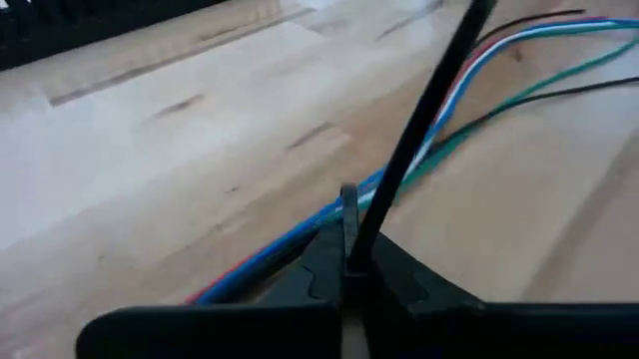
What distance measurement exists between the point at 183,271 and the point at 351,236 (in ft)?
0.245

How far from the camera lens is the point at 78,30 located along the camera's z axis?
0.781ft

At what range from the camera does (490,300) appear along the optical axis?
0.124m

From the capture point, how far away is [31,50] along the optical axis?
0.731 ft

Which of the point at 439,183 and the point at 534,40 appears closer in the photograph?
the point at 439,183

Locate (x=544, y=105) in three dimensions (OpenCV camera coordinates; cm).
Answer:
(14.4, -5.0, 20.7)

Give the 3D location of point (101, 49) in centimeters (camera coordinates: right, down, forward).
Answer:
(-16.6, -10.1, 24.0)

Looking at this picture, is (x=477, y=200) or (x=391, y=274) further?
(x=477, y=200)

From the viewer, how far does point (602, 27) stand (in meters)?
0.265

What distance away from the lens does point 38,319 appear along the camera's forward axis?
114 millimetres

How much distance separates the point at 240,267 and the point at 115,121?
12.8 centimetres

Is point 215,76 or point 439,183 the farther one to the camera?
point 215,76

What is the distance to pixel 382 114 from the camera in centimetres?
20.0

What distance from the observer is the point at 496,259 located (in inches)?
5.37

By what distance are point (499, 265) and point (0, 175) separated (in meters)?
0.235

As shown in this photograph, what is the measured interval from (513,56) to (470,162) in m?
0.124

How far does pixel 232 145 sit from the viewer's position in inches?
6.99
